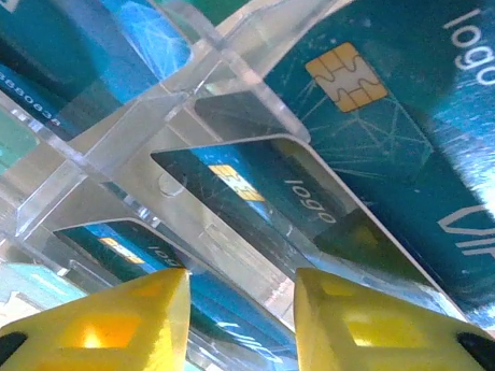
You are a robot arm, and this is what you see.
Q: The credit cards located at (432, 126), left of the hand or right of it?
A: right
Q: What vertical offset, in the gripper frame, lies between the credit cards located at (432, 126) and the gripper's approach axis? Roughly is fine. Don't use digits.
A: up forty-three millimetres
